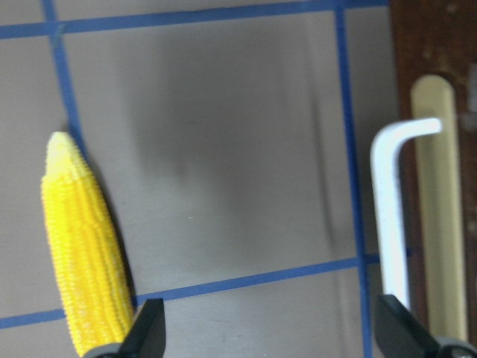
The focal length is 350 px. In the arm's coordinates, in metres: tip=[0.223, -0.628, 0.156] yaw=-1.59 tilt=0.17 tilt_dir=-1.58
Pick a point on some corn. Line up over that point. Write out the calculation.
Corn: at (88, 266)
Where the gripper would land: (225, 223)
Gap right in the picture: about -0.113 m
Gap up in the picture: about -0.020 m
Picture right, in the arm's axes = (cos(yaw), sin(yaw)) = (cos(-1.59), sin(-1.59)) = (-0.019, -1.000)
Picture up, in the arm's axes = (-sin(yaw), cos(yaw)) = (1.000, -0.019)
Move = gap right * picture right + gap up * picture up = -0.113 * (-0.019, -1.000) + (-0.020) * (1.000, -0.019) = (-0.018, 0.113) m
New position = tip + move = (0.223, -0.628) + (-0.018, 0.113) = (0.205, -0.515) m
Length of the move = sqrt((-0.018)^2 + 0.113^2) = 0.114 m
Lined up already (within 0.02 m)? 0.114 >= 0.02, so no
